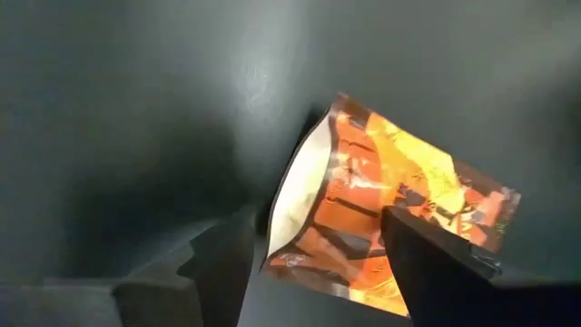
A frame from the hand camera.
Question: Operator check: the flat orange-brown packet at 354,195 left or right of TCP?
Answer: Pretty sure it's right.

Question: Robot, how far up or down in your own frame do you need to shift to line up with the flat orange-brown packet at 354,195?
Answer: You need 1.0 centimeters up.

